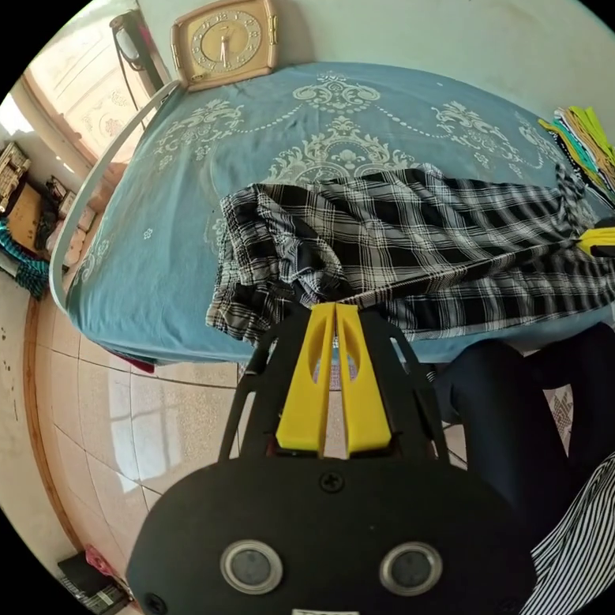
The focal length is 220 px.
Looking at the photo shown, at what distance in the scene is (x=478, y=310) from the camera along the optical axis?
26.0cm

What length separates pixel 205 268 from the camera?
1.075 ft

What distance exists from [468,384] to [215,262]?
43.5 cm

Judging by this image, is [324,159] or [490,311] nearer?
[490,311]

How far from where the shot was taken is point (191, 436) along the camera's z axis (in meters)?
0.810

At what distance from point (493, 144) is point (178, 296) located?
823mm

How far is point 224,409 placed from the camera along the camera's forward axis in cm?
83.0

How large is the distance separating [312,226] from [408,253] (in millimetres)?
146

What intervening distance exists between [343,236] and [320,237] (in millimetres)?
34

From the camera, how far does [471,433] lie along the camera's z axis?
0.765 ft

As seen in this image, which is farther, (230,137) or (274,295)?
(230,137)

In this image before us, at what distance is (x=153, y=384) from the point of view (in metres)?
0.887

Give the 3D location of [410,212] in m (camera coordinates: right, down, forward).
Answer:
(0.162, -0.155, 0.315)

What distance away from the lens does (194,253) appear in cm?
33.9

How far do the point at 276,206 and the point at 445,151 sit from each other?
1.360 ft

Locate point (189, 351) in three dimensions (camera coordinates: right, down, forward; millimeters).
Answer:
(-193, 69, 330)

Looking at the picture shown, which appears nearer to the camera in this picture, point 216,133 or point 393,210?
point 393,210

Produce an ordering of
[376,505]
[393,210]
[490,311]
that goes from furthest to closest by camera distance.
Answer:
1. [393,210]
2. [490,311]
3. [376,505]

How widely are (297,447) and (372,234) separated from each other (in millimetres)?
309

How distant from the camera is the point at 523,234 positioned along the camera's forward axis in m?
0.282

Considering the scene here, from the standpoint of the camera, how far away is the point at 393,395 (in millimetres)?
70

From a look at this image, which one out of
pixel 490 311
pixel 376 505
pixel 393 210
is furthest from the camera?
pixel 393 210

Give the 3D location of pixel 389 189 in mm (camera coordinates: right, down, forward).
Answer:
(134, -200, 328)
